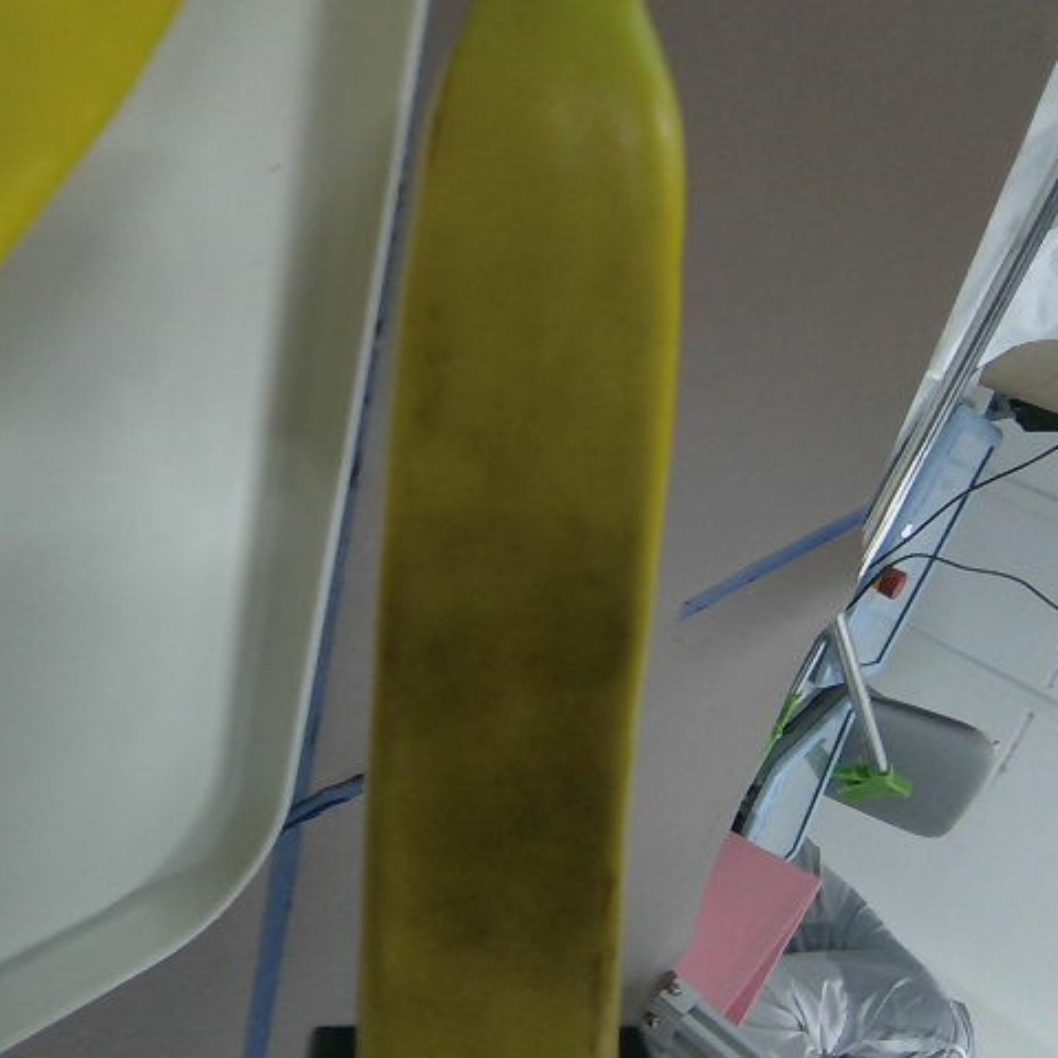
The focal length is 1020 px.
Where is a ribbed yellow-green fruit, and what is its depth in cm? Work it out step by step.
Position in the image: (538, 340)
Edges: (387, 520), (657, 540)
Size in pixels = sqrt((657 - 387)^2 + (540 - 520)^2) = 271 px
Actual size: about 2.8 cm
Distance from the camera = focal length * actual size / size in pixels = 1020 * 2.8 / 271 = 10.5 cm
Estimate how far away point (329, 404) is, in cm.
19.9
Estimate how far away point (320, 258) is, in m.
0.19
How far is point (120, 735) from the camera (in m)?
0.21
